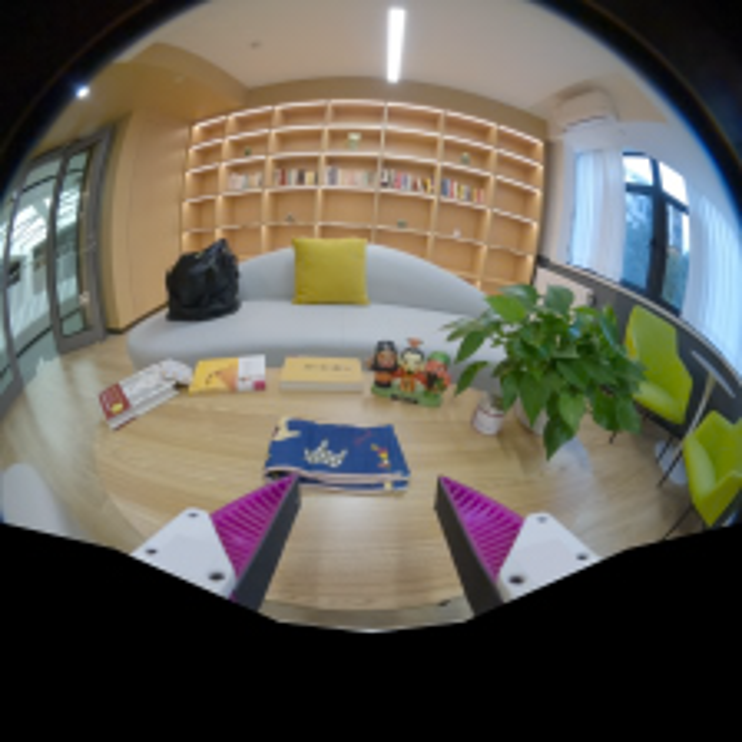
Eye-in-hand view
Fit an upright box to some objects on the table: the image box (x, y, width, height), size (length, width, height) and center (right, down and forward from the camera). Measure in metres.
1. blue folded cloth: [265, 417, 146, 73], [0.236, 0.141, 0.041], [-0.058, 0.140, 0.498] m

